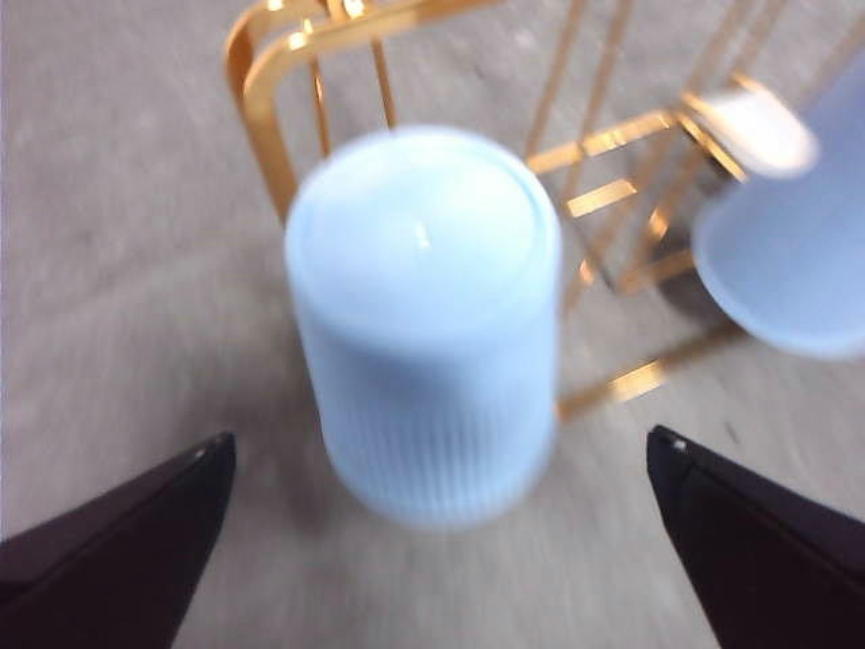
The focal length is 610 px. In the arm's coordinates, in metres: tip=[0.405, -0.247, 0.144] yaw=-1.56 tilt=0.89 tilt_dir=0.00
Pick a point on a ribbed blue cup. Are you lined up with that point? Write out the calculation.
Ribbed blue cup: pixel (425, 244)
Where the gripper would land if it went straight down: (441, 498)
Offset right in the picture ≈ -0.004 m
Offset up in the picture ≈ 0.038 m
Picture right, in the arm's axes = (cos(yaw), sin(yaw)) = (cos(-1.56), sin(-1.56)) = (0.011, -1.000)
Picture up, in the arm's axes = (-sin(yaw), cos(yaw)) = (1.000, 0.011)
Move = offset right · picture right + offset up · picture up = -0.004 · (0.011, -1.000) + 0.038 · (1.000, 0.011) = (0.038, 0.004) m
Goal = tip + move = (0.405, -0.247) + (0.038, 0.004) = (0.443, -0.243) m
Length of the move = √(0.038² + 0.004²) = 0.038 m
Lined up (within 0.02 m)? 0.038 ≥ 0.02, so no
